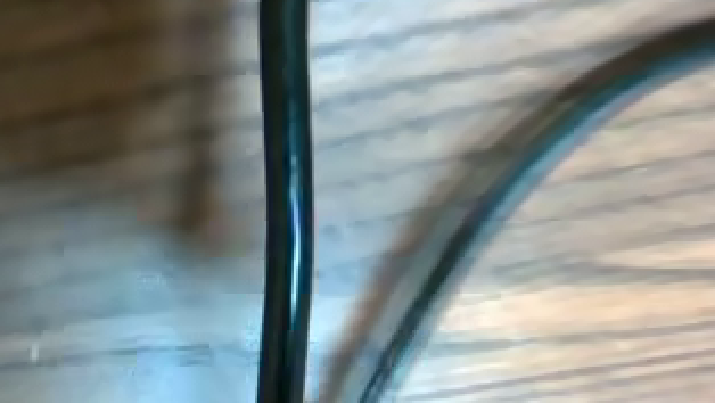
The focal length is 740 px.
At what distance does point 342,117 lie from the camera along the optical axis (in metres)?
0.106

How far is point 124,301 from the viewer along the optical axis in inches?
4.31

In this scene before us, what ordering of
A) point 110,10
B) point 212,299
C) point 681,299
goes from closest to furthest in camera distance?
point 110,10 < point 212,299 < point 681,299

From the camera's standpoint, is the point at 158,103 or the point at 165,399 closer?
the point at 158,103

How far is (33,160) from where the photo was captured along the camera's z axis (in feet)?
0.317

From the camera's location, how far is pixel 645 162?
0.405 ft

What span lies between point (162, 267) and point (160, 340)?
0.51 inches

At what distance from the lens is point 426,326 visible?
0.415ft

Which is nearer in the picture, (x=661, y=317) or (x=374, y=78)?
(x=374, y=78)

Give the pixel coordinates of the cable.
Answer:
(283, 126)

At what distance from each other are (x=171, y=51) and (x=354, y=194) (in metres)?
0.034

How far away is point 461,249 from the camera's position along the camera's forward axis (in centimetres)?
12.1

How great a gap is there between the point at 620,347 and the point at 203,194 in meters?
0.082

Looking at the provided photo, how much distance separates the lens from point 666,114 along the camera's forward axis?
121 millimetres

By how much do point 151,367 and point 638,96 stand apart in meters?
0.087

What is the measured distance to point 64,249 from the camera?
0.339 ft

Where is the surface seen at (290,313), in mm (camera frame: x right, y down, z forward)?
(-9, 14, 92)

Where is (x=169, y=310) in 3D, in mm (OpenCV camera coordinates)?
(-29, 17, 112)
